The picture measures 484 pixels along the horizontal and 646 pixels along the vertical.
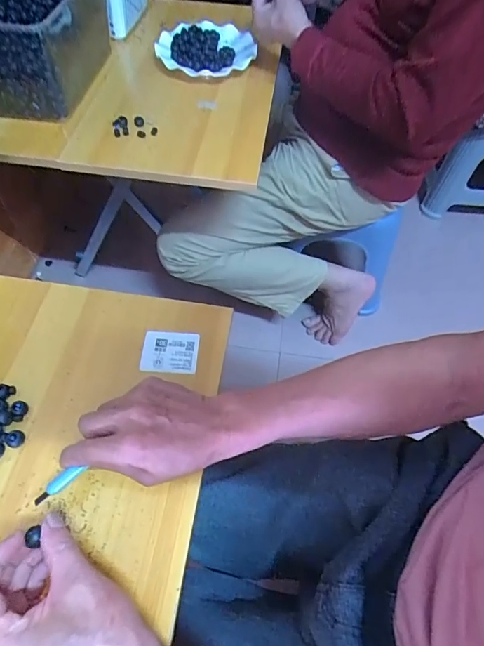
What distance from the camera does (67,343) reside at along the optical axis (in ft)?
1.48

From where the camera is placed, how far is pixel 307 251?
3.002ft

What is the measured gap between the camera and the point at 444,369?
1.188 ft

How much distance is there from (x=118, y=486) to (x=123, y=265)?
836 millimetres

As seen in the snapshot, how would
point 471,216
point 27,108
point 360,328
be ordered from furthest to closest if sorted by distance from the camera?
1. point 471,216
2. point 360,328
3. point 27,108

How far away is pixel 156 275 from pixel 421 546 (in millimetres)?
952

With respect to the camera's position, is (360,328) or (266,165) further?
(360,328)

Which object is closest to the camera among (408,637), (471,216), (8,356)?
(408,637)

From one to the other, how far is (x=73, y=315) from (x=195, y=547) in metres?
0.32

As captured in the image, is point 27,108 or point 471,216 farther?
point 471,216

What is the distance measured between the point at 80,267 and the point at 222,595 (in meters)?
0.89

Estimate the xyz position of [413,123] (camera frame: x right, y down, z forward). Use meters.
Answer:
(0.247, -0.288, 0.599)

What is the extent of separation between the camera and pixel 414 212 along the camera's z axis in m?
1.25

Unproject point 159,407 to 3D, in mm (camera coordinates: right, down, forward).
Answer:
(-69, 71, 349)

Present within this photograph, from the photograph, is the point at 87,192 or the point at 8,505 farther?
the point at 87,192

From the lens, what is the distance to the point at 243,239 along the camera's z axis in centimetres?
82.0

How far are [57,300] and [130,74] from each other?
494 mm

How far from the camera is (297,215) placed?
0.79 meters

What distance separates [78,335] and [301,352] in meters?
0.65

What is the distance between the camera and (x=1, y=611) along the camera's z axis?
25.5cm

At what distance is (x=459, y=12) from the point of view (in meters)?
0.52

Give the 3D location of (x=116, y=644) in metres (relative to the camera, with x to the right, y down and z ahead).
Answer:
(-0.079, 0.203, 0.263)

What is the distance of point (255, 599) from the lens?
0.49 metres
